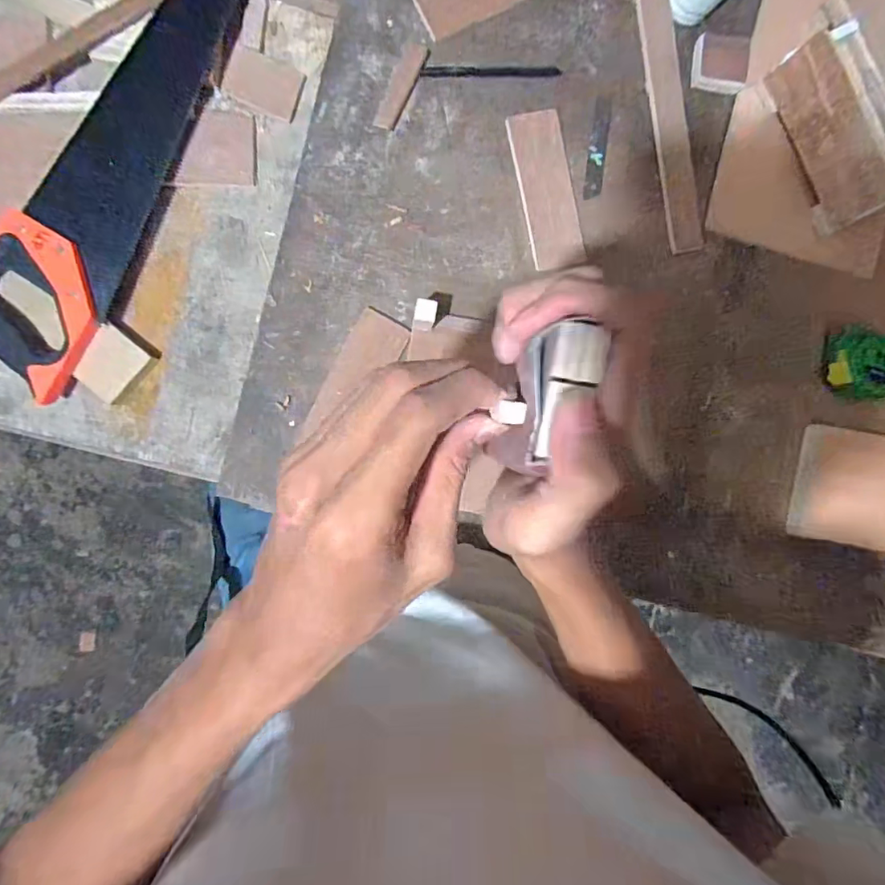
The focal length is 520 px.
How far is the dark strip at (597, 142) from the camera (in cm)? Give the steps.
Endpoints: (605, 97), (590, 199)
Real size ~ 10.1 cm
Size in pixels = sqrt((605 - 590)**2 + (199 - 97)**2) = 103 px
Depth = focal length * real size / size in pixels = 520 * 10.1 / 103 = 51.0 cm
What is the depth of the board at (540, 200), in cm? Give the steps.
Endpoints: (531, 111), (562, 266)
Real size ~ 15.2 cm
Size in pixels = sqrt((562 - 531)**2 + (266 - 111)**2) = 158 px
Depth = focal length * real size / size in pixels = 520 * 15.2 / 158 = 50.0 cm
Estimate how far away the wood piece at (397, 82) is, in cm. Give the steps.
Endpoints: (419, 43), (380, 129)
Real size ~ 8.8 cm
Size in pixels = sqrt((419 - 380)**2 + (129 - 43)**2) = 94 px
Depth = focal length * real size / size in pixels = 520 * 8.8 / 94 = 48.7 cm
